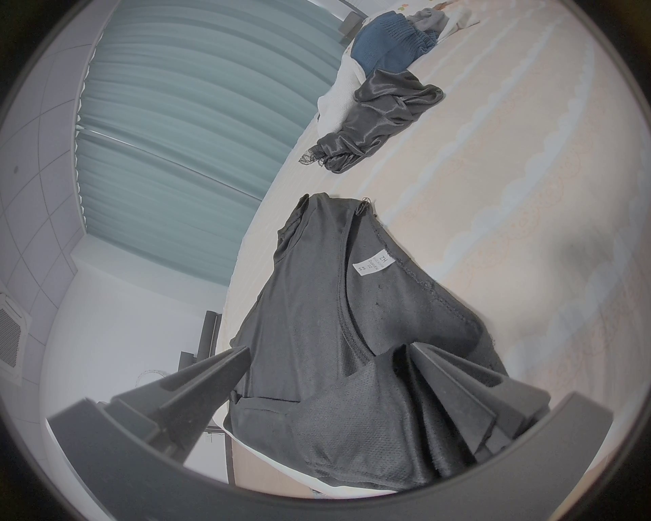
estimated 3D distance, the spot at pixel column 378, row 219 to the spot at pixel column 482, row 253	10.7 centimeters
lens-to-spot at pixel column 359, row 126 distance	21.6 centimeters
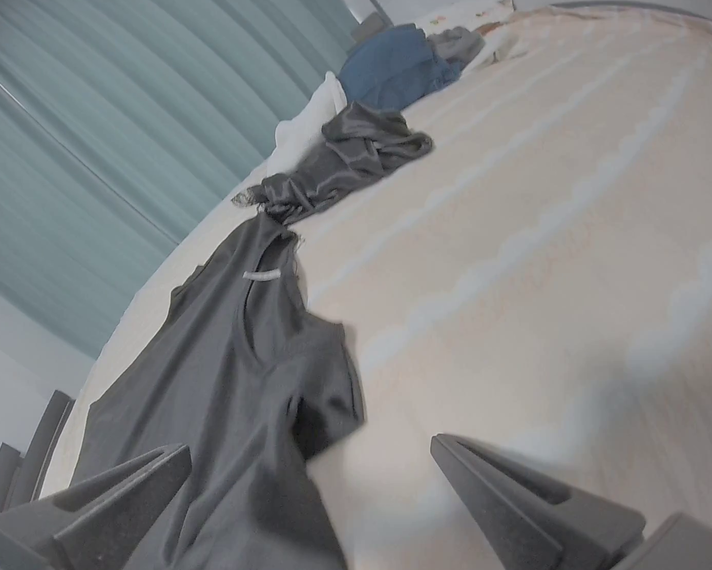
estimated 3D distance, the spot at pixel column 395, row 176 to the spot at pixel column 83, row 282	231.3 centimeters
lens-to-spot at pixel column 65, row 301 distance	132.1 centimeters
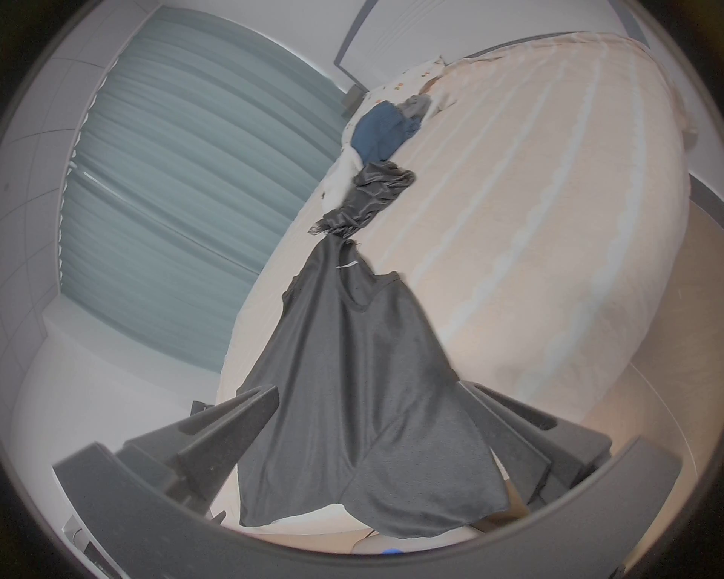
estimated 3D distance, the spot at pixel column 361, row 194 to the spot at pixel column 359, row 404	35.0 centimeters
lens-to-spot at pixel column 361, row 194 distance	35.8 centimeters
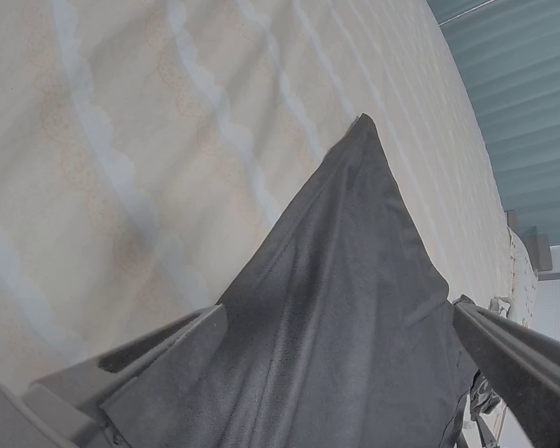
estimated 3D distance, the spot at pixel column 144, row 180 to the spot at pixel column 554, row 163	186.0 centimeters
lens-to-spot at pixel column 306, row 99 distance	21.2 centimeters
